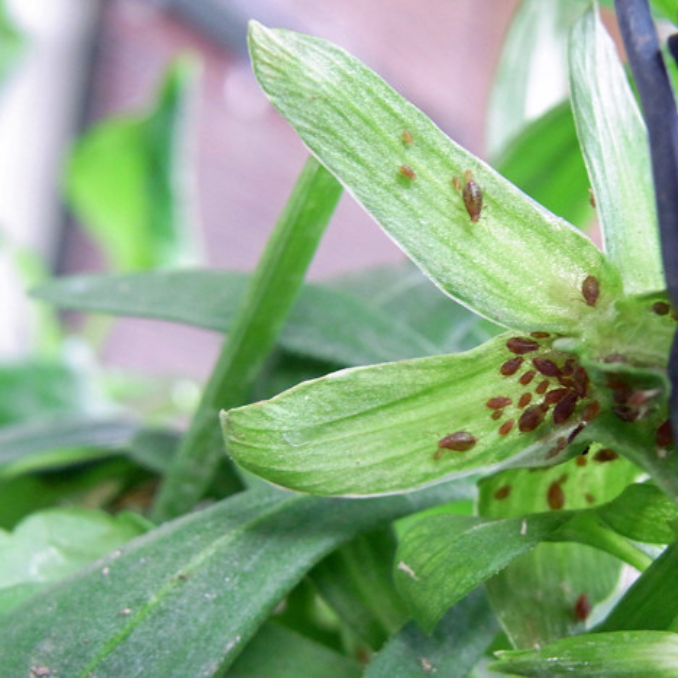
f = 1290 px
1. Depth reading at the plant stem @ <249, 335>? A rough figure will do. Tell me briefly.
11cm.
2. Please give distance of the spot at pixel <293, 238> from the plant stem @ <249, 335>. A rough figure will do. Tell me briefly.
Roughly 1cm in a straight line.
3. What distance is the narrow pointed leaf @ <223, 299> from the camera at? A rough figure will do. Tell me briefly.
Depth: 13cm.
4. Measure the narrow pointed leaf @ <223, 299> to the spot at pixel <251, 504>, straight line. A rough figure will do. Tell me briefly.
Approximately 3cm.
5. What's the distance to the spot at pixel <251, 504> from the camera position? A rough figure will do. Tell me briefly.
Estimated at 10cm.
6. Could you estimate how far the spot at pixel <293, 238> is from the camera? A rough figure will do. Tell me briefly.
About 11cm.
